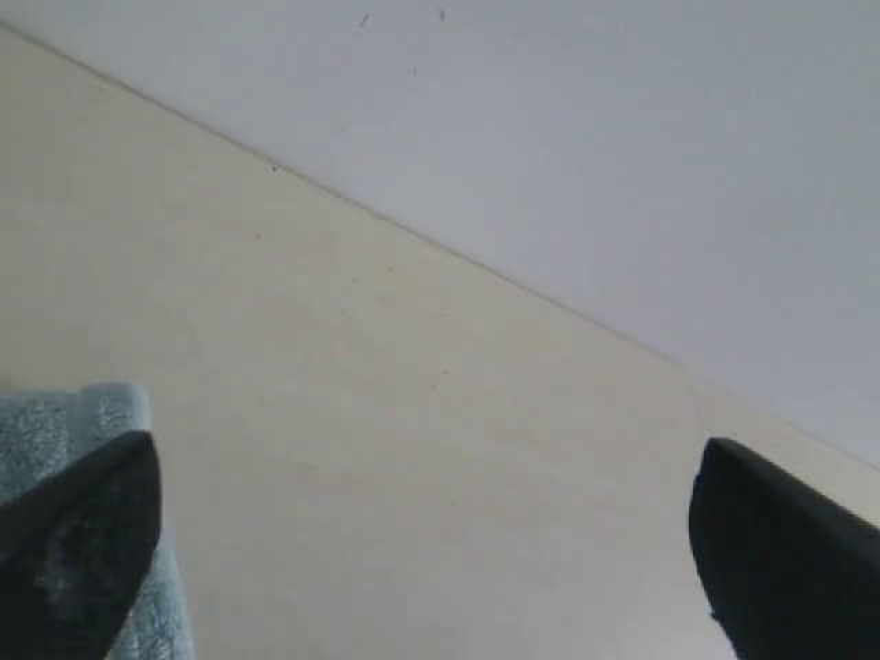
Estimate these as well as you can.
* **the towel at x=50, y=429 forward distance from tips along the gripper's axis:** 9.5 cm.
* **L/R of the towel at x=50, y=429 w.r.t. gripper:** Left.
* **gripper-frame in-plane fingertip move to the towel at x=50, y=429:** 12.5 cm to the left / 4.6 cm down.
